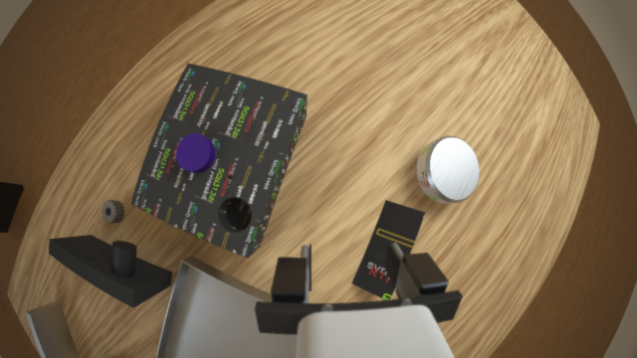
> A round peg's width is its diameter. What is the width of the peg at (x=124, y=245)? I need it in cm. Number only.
3
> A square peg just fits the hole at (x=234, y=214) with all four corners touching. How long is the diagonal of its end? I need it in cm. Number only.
3
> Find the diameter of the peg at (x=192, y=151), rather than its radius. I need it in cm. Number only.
4
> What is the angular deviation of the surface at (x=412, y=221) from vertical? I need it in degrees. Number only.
52
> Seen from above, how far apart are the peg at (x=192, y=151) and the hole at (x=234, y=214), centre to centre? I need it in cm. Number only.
7
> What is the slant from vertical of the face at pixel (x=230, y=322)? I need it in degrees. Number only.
90
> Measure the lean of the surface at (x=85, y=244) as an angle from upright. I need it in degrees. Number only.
0
